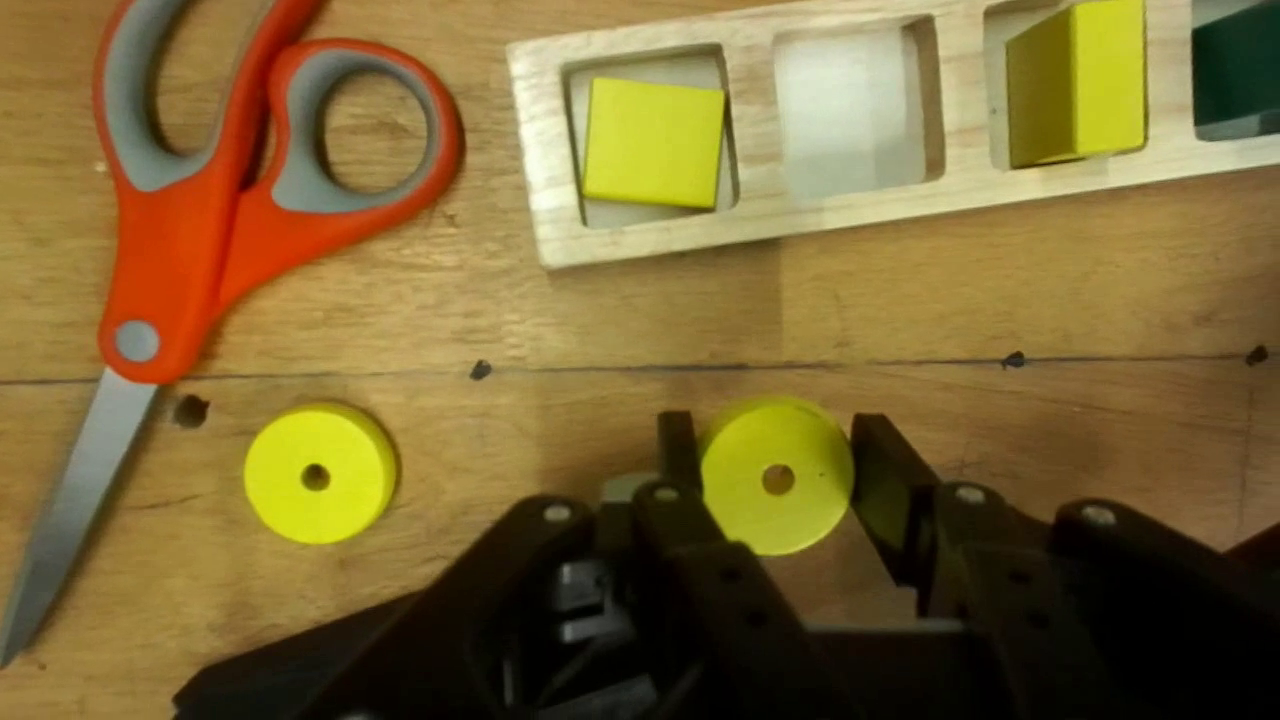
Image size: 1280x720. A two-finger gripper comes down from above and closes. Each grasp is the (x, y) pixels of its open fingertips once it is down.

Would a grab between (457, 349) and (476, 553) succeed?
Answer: No

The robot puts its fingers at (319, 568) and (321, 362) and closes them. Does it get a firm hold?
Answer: Yes

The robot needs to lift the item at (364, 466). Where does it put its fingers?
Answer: [[257, 380], [396, 554]]

